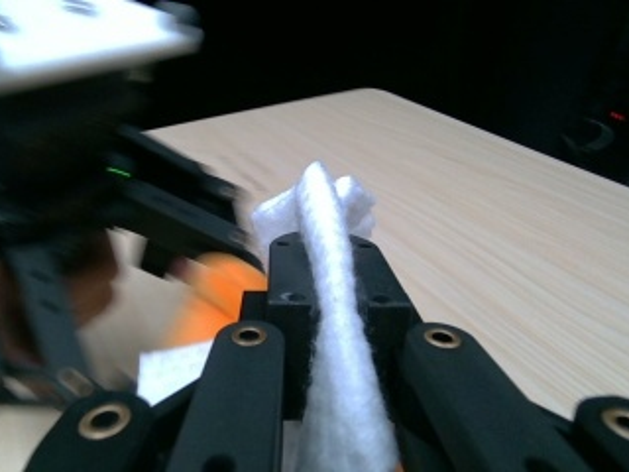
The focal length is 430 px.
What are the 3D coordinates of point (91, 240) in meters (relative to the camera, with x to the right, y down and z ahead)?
(-0.094, 0.002, 0.172)

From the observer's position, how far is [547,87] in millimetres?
1512

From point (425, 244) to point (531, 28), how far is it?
141.6cm

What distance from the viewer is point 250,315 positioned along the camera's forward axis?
8.6cm

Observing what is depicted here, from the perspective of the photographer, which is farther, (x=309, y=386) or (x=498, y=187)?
(x=498, y=187)

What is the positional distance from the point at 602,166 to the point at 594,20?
0.517 m

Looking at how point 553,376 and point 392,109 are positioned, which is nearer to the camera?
point 553,376

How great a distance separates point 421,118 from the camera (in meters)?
0.618

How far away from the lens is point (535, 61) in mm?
1490

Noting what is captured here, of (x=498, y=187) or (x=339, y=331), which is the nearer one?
(x=339, y=331)

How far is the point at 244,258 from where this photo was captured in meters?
0.163

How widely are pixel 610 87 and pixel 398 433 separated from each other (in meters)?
1.967

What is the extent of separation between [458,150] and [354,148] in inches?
5.05

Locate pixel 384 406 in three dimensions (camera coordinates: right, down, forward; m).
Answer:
(0.011, 0.028, 0.070)

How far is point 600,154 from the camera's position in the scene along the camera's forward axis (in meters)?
1.672

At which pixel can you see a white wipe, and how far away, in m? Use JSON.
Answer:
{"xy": [329, 295], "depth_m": 0.084}

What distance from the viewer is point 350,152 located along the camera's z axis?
0.507m

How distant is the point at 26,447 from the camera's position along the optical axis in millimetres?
197
